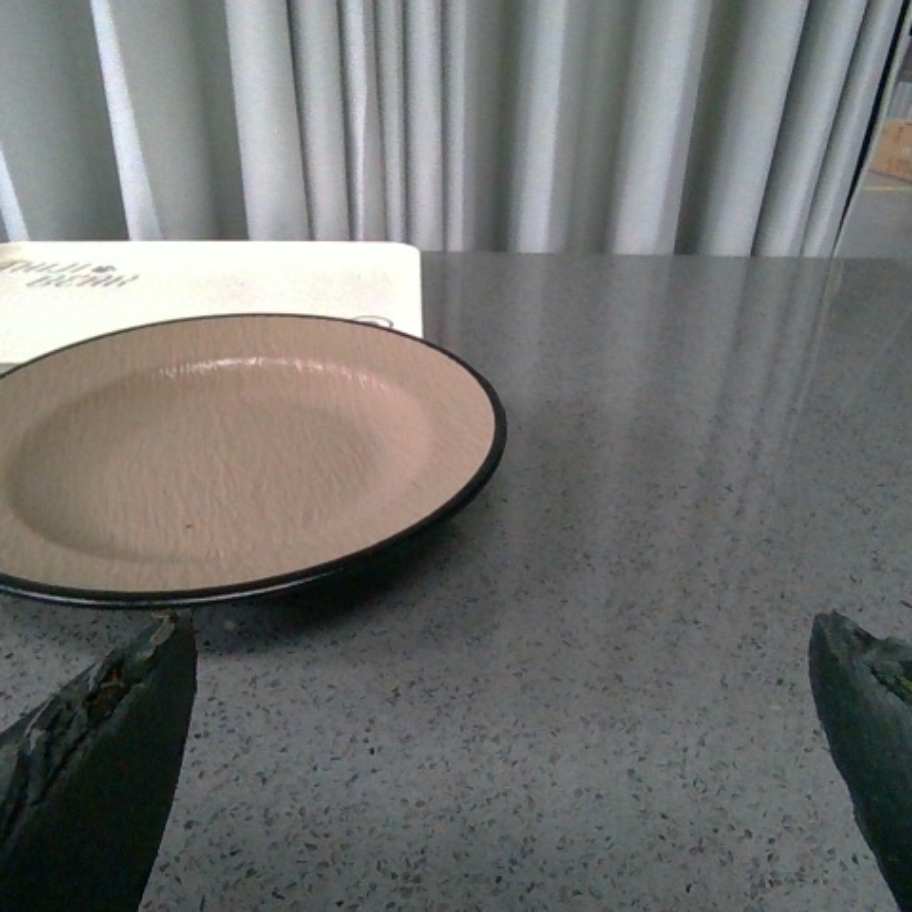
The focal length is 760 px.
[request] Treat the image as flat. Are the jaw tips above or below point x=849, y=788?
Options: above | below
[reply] above
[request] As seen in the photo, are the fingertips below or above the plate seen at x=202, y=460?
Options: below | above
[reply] below
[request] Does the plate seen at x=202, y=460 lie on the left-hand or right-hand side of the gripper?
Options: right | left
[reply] left
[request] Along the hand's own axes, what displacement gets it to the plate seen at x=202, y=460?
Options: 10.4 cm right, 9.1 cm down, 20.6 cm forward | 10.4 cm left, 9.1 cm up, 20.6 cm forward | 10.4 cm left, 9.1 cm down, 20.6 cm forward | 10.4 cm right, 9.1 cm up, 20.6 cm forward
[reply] 10.4 cm left, 9.1 cm down, 20.6 cm forward
